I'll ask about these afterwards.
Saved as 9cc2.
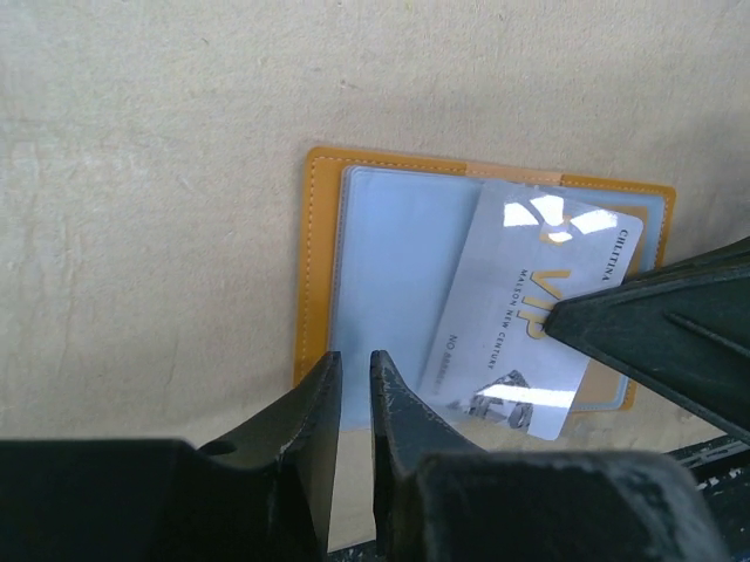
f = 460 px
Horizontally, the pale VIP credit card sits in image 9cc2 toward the right.
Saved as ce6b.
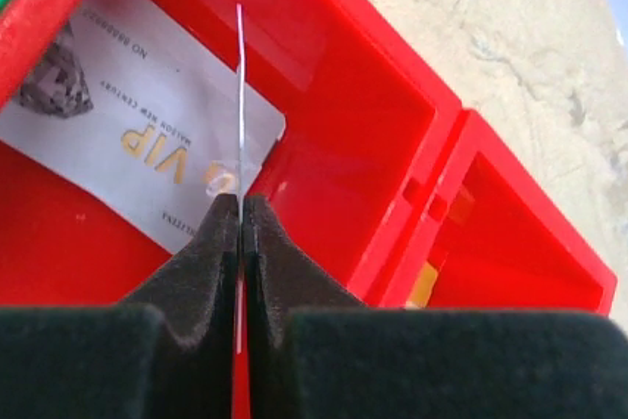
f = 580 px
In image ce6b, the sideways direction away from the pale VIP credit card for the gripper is right.
